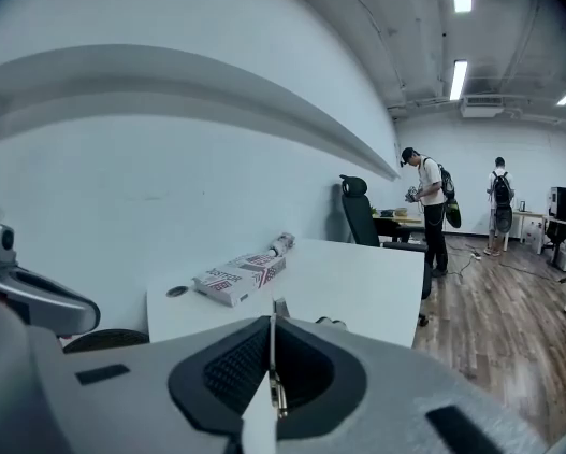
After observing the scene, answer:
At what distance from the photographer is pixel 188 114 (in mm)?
481

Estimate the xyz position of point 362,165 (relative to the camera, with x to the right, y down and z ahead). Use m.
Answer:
(0.968, -0.755, 1.835)

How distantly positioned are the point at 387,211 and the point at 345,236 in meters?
0.886

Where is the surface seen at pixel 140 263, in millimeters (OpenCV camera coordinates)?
(-445, 107, 391)

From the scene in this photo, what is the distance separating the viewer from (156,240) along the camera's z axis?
43.0 cm

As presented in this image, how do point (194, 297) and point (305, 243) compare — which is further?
point (305, 243)

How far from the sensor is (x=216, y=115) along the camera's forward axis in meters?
0.562

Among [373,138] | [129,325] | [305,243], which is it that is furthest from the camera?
[373,138]

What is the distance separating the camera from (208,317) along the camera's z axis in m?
0.293

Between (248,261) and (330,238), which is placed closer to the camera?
(248,261)

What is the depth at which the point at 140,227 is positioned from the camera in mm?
394

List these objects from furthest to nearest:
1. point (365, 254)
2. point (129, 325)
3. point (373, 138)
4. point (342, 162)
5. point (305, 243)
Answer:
point (373, 138) → point (342, 162) → point (305, 243) → point (365, 254) → point (129, 325)

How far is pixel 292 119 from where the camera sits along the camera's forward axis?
0.887 m

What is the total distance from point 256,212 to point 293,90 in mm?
610

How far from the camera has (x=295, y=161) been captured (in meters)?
0.919

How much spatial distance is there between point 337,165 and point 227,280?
4.258 ft

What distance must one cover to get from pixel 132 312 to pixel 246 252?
490 millimetres

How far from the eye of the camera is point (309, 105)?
2.534 feet

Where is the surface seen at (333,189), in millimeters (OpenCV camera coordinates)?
(401, -296, 1260)

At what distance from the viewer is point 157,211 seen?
0.433 metres

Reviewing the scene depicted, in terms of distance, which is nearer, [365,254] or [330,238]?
[365,254]

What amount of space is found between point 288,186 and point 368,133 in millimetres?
1396

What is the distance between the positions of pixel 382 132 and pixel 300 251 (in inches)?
105.06
